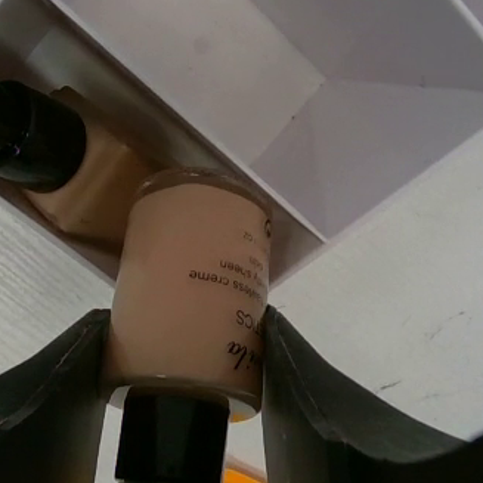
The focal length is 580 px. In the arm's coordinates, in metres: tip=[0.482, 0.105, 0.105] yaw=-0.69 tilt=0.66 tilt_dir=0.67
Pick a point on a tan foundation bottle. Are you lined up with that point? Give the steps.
Tan foundation bottle: pixel (50, 144)
Going straight down, the gripper lands at: (185, 319)
Error right in the picture ~ -0.031 m
Error up in the picture ~ 0.044 m
Picture right, in the arm's axes = (cos(yaw), sin(yaw)) = (cos(-0.69), sin(-0.69)) = (0.771, -0.637)
Picture up, in the arm's axes = (-sin(yaw), cos(yaw)) = (0.637, 0.771)
Move = error right * picture right + error up * picture up = -0.031 * (0.771, -0.637) + 0.044 * (0.637, 0.771) = (0.004, 0.054) m
Target = tip + move = (0.482, 0.105) + (0.004, 0.054) = (0.486, 0.159) m
Distance to move = sqrt(0.004**2 + 0.054**2) = 0.054 m
Lined up (within 0.02 m)? 0.054 >= 0.02, so no
